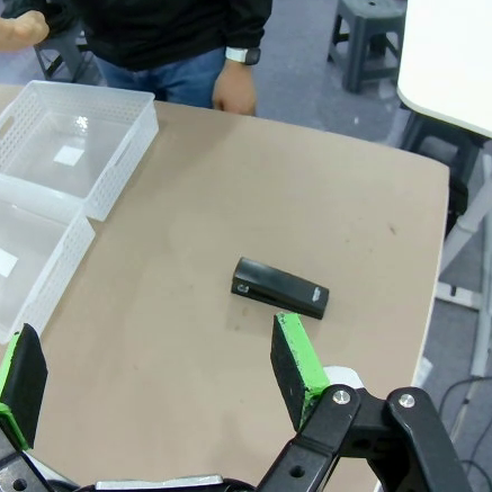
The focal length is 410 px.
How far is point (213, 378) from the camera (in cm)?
46.1
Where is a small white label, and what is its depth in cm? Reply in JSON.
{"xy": [2, 262], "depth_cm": 59.9}
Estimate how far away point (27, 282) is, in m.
0.57
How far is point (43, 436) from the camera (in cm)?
45.9
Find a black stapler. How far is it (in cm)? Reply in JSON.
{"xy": [258, 280], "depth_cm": 45.7}
